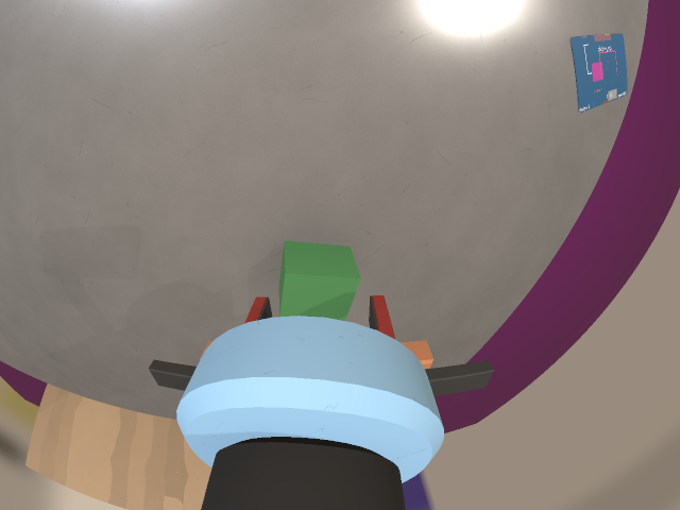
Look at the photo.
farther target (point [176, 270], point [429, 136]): Point [176, 270].
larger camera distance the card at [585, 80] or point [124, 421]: Point [124, 421].
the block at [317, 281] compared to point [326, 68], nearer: Point [326, 68].
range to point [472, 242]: 0.170 m.
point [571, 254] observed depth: 1.482 m.
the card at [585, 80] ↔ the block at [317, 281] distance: 0.219 m.
